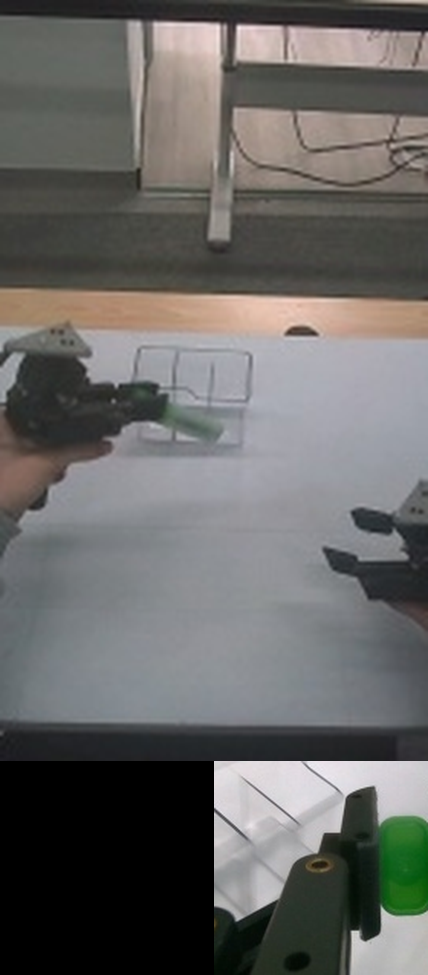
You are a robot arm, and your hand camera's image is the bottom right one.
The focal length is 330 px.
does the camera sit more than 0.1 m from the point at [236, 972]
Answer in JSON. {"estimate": false}
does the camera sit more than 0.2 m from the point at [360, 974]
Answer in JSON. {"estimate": true}
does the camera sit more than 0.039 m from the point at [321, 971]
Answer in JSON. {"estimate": true}
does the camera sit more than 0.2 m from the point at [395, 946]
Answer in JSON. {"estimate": true}
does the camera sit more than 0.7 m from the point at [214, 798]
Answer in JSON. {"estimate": false}
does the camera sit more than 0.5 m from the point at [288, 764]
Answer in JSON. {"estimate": false}
